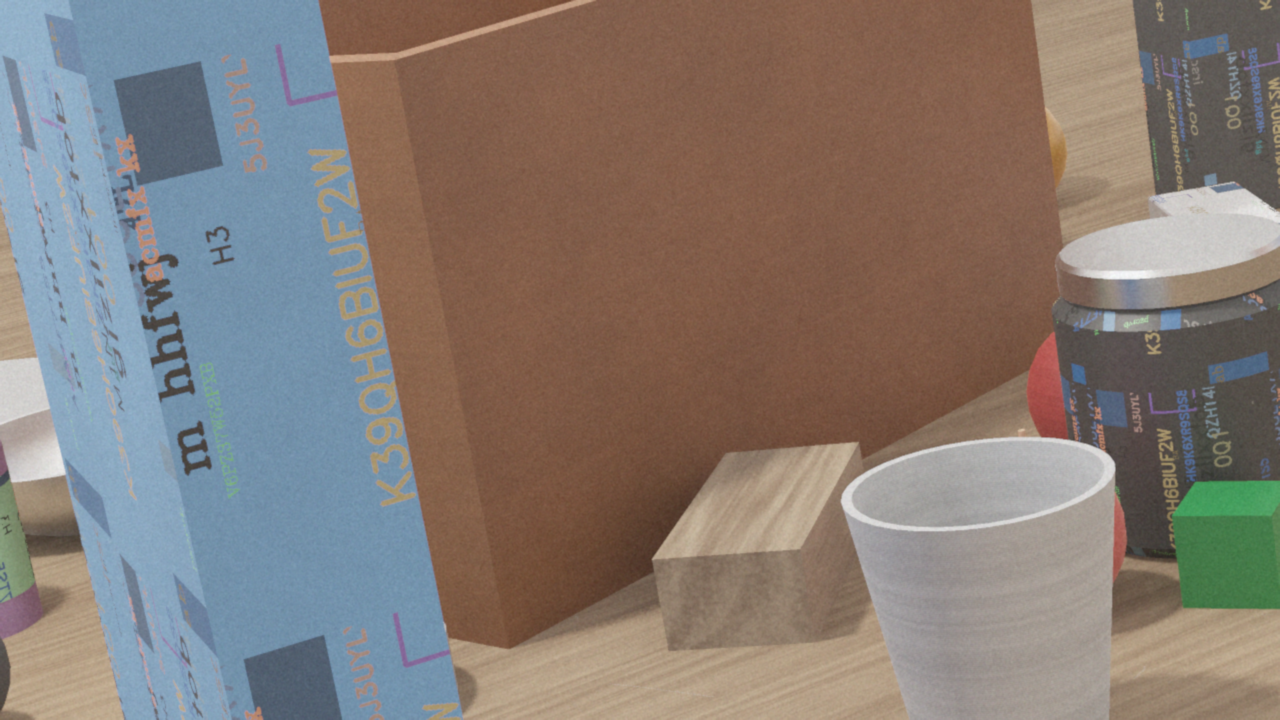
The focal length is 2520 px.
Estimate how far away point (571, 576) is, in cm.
94.7
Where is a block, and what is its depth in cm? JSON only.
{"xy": [759, 550], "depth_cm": 87.8}
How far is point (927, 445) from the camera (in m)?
1.075
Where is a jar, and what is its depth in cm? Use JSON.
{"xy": [1172, 358], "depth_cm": 87.2}
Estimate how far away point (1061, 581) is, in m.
0.723
